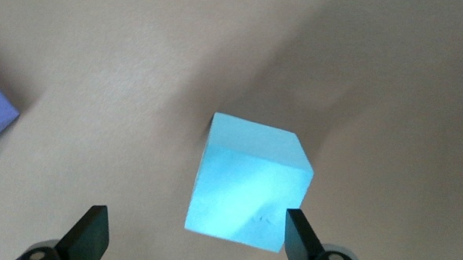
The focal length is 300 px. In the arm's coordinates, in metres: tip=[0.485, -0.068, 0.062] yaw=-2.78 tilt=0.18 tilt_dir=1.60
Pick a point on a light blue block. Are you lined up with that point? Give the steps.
Light blue block: at (247, 184)
Going straight down, the gripper lands at: (199, 210)
Gap right in the image ≈ 0.028 m
Gap up in the image ≈ 0.017 m
Image right, in the arm's axes = (cos(yaw), sin(yaw)) = (cos(-2.78), sin(-2.78)) = (-0.935, -0.354)
Image up, in the arm's axes = (-sin(yaw), cos(yaw)) = (0.354, -0.935)
Move = gap right × image right + gap up × image up = 0.028 × (-0.935, -0.354) + 0.017 × (0.354, -0.935) = (-0.020, -0.026) m
Goal = tip + move = (0.485, -0.068) + (-0.020, -0.026) = (0.465, -0.094) m
Length of the move = √((-0.020)² + (-0.026)²) = 0.033 m
Lined up (within 0.02 m)? 0.033 ≥ 0.02, so no
